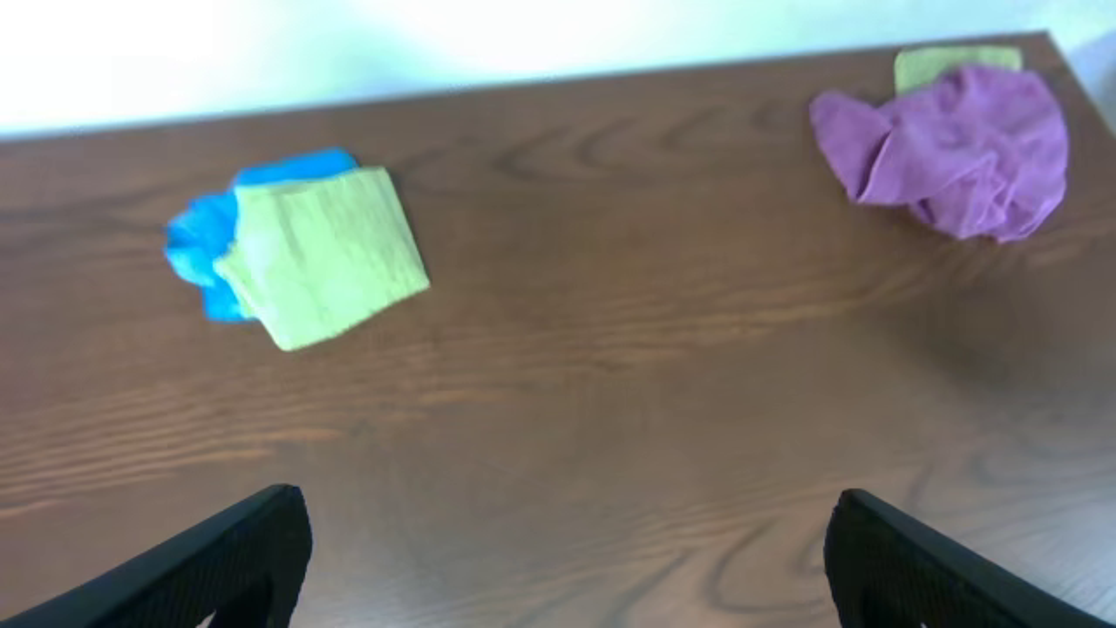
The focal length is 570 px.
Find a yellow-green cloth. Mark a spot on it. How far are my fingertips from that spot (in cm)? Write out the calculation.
Where the fingertips would meet: pixel (556, 515), depth ≈ 9.5 cm
Yellow-green cloth: pixel (319, 264), depth ≈ 49.6 cm
Ahead = object depth − fingertip depth = 49.6 − 9.5 = 40.1 cm
Right of the fingertips ≈ -21.2 cm
Down from the fingertips ≈ -7.8 cm
Straight-line distance = √(ahead² + right² + down²) = √(40.1² + (-21.2)² + (-7.8)²) = 46.0 cm
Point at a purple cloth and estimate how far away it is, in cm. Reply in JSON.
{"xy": [954, 154], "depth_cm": 64.5}
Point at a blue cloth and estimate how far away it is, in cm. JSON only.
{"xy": [203, 227], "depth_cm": 50.7}
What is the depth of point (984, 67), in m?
0.745
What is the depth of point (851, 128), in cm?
68.0
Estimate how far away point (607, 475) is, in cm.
53.5
